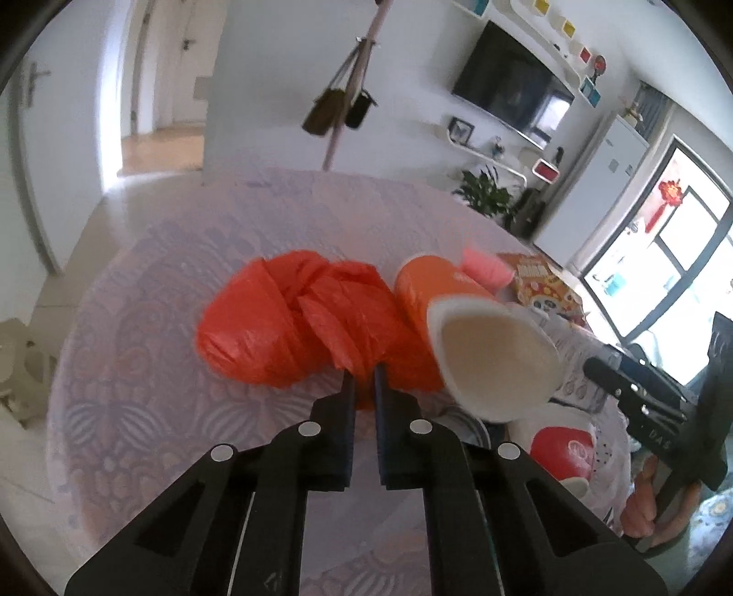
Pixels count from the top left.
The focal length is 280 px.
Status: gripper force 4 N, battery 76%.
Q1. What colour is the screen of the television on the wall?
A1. Black

Q2. Tell me the distance between the camera and the round table @ (151, 412). No need to be exact.
A2. Depth: 0.11 meters.

Q3. What's the camera's distance to the spot at (323, 114)? No need to be exact.
A3. The camera is 1.06 meters from the spot at (323, 114).

Q4. Would the spot at (216, 135) be farther from the viewpoint than the orange plastic bag @ (293, 330)? (Y/N)
A4. Y

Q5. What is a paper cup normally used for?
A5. Holding drinks

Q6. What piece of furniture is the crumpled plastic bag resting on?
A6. A round table

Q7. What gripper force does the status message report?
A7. 4 N

